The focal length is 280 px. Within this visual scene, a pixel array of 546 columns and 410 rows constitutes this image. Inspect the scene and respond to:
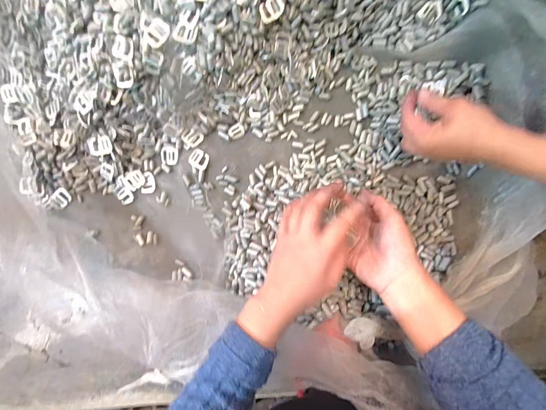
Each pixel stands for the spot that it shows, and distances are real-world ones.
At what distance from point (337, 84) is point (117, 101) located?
34.1cm

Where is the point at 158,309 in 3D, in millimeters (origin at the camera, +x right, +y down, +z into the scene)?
(-156, 142, 388)

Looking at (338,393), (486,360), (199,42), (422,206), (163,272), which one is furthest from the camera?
(163,272)

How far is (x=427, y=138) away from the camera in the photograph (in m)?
0.328

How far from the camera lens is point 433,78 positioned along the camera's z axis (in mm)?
433

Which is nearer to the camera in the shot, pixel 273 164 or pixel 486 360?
pixel 486 360

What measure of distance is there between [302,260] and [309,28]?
0.347m

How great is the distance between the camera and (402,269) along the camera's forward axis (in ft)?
0.964

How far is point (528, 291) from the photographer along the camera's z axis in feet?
1.253

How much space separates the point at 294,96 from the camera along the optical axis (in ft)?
1.480

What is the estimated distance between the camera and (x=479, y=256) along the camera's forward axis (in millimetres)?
361

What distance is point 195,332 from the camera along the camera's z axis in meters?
0.407

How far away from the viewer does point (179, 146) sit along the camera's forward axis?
0.473 metres

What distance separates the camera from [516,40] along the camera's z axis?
40.2cm

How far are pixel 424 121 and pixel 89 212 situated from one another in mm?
533

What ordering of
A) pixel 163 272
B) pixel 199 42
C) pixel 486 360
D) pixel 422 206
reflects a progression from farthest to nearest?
1. pixel 163 272
2. pixel 422 206
3. pixel 199 42
4. pixel 486 360

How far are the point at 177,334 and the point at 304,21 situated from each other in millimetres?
488

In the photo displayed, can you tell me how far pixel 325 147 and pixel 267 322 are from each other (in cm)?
28.5

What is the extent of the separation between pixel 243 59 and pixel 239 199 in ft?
0.671

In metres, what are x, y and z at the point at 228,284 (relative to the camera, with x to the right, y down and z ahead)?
(-0.069, 0.123, 0.442)

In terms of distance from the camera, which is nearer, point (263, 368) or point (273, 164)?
point (263, 368)

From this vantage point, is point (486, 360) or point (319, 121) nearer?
point (486, 360)

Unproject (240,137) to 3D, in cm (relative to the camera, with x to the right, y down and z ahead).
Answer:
(-5.4, -11.1, 46.9)
